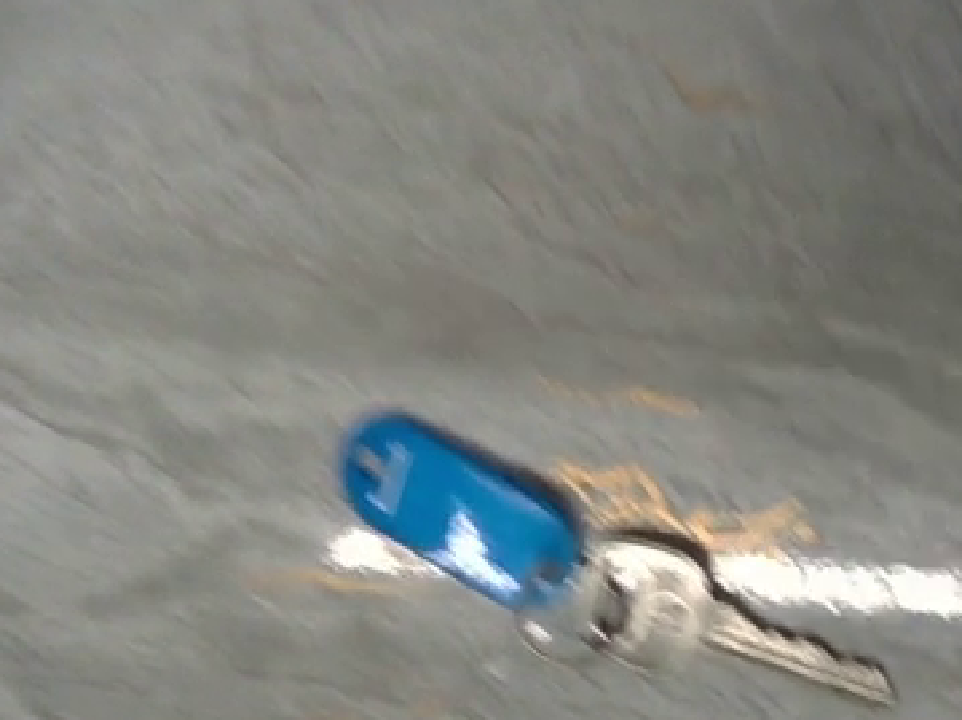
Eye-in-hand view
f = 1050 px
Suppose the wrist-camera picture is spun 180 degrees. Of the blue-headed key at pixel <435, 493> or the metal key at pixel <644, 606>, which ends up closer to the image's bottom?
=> the blue-headed key
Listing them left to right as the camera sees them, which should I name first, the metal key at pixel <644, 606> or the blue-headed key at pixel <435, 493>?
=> the blue-headed key
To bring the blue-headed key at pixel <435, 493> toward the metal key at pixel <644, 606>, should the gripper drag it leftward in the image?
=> no
